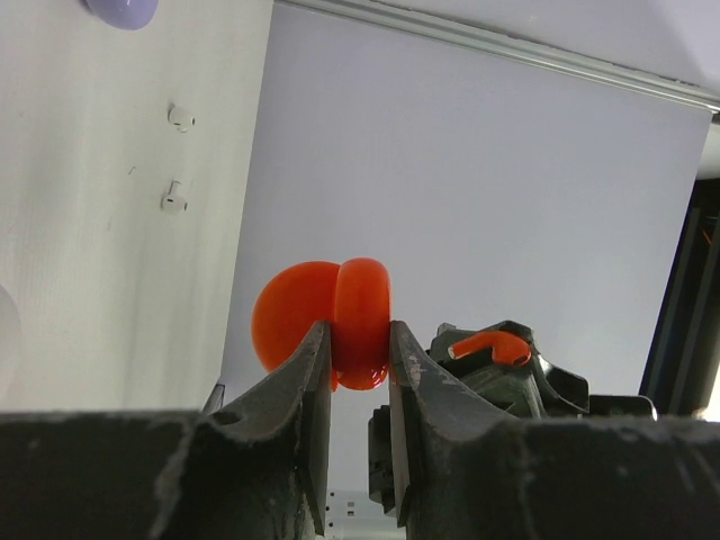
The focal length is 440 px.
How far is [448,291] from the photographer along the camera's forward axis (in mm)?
877

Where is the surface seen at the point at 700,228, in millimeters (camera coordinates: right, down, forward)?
(1644, -198, 2137)

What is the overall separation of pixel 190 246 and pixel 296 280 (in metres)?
0.289

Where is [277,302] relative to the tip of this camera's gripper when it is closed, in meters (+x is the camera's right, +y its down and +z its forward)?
(-0.030, -0.007, 0.010)

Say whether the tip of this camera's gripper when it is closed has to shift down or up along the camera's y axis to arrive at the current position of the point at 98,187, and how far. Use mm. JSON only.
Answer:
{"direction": "up", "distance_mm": 58}

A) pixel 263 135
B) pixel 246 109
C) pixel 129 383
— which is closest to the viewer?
pixel 129 383

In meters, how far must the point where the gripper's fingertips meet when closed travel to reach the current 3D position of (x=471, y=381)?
0.074

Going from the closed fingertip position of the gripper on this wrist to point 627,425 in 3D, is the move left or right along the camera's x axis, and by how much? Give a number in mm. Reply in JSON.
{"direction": "right", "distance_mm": 23}

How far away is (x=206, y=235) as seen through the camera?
0.477 metres

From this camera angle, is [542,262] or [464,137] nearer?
[464,137]

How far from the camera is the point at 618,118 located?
34.74 inches

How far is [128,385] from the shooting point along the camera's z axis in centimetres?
29.6

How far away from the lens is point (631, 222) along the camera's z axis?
921 mm

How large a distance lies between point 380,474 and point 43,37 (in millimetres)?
353

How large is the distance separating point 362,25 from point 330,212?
0.339 meters

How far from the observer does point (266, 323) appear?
15.7cm

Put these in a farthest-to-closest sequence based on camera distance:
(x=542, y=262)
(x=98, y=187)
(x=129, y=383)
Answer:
(x=542, y=262)
(x=129, y=383)
(x=98, y=187)

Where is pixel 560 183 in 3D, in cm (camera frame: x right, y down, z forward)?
(39.2, -17.2, 88.3)

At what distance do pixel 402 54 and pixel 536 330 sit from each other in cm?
60.9

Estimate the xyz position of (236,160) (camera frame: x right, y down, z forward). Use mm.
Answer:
(-177, -148, 596)

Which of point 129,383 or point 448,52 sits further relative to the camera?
point 448,52

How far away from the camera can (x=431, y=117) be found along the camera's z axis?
823 mm

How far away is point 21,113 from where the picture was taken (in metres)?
0.144

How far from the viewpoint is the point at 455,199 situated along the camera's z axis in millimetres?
852

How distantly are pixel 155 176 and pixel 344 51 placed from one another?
0.606m

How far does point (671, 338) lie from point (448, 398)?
2.557 metres

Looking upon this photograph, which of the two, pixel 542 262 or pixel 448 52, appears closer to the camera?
pixel 448 52
